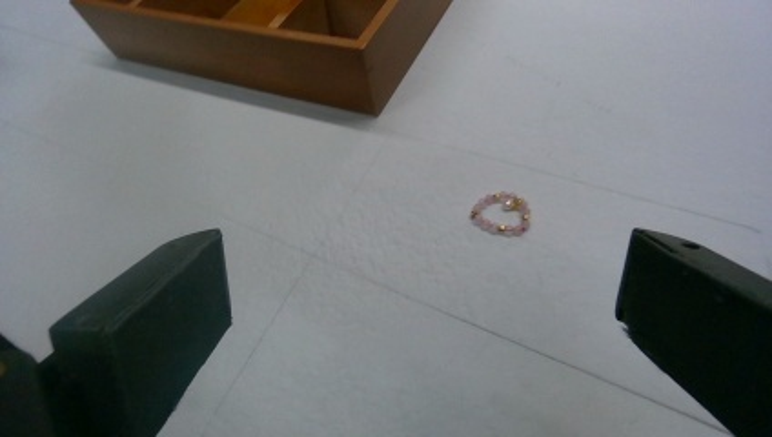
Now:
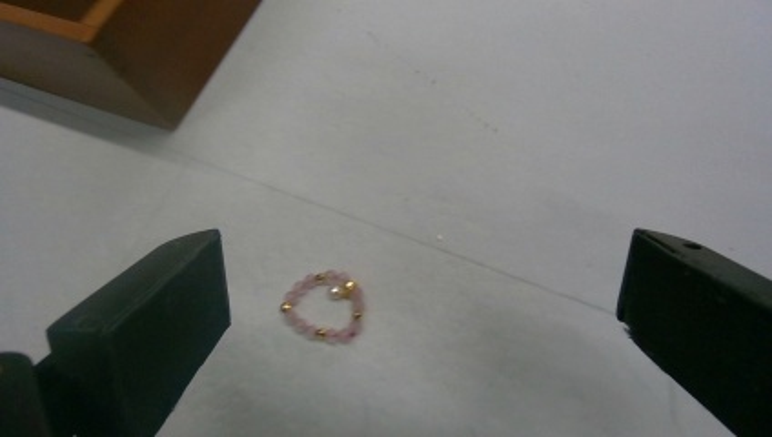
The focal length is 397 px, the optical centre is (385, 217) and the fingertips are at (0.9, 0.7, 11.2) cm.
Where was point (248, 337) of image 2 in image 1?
[448, 233]
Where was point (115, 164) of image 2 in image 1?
[340, 137]
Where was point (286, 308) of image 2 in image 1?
[474, 214]
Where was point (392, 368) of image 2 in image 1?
[554, 250]
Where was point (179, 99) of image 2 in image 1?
[385, 94]
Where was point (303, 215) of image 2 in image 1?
[477, 162]
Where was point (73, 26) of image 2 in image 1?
[353, 41]
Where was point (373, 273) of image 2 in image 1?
[531, 195]
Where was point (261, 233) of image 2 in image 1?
[448, 173]
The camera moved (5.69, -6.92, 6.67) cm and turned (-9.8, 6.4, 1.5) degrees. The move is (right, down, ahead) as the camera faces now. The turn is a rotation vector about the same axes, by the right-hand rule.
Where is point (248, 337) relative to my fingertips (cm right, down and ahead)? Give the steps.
Match in image 1: (448, 233)
Lens distortion: small
Without the rotation = (448, 233) rotated by (9.8, -6.4, -1.5) degrees = (403, 164)
Parallax in y = 164 - 337 = -173 px
Pixels from centre = 164 - 217 = -53 px
Depth = (focal length × move down - pixels from centre × move ahead) / parallax = (397 × (-6.92) - (-53) × 6.67) / (-173) = (-2747.24 - (-353.51)) / (-173) = -2393.73 / (-173) = 13.8 cm
Right of the camera = (x - centre x) × depth / focal length = (248 - 385) × 13.8 / 397 = -4.8 cm
Down from the camera = (y - centre y) × depth / focal length = (337 - 217) × 13.8 / 397 = 4.2 cm
From the fingertips = (right, down, depth) - fingertips = (-4.8, 4.2, 13.8) - (0.9, 0.7, 11.2) = (-5.7, 3.5, 2.6) cm
Is that point where the fingertips would close? no
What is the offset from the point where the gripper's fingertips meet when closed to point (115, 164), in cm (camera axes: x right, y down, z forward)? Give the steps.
Match in image 1: (340, 137)
Lens distortion: small
Without the rotation = (340, 137) rotated by (9.8, -6.4, -1.5) degrees = (287, 62)
Parallax in x = 287 - 115 = 172 px
Pixels from centre = 287 - 385 = -98 px
Depth = (focal length × move right - pixels from centre × move ahead) / parallax = (397 × 5.69 - (-98) × 6.67) / 172 = (2258.93 - (-653.66)) / 172 = 2912.59 / 172 = 16.9 cm
Right of the camera = (x - centre x) × depth / focal length = (115 - 385) × 16.9 / 397 = -11.5 cm
Down from the camera = (y - centre y) × depth / focal length = (164 - 217) × 16.9 / 397 = -2.3 cm
From the fingertips = (right, down, depth) - fingertips = (-11.5, -2.3, 16.9) - (0.9, 0.7, 11.2) = (-12.4, -3.0, 5.7) cm
Is that point where the fingertips would close? no
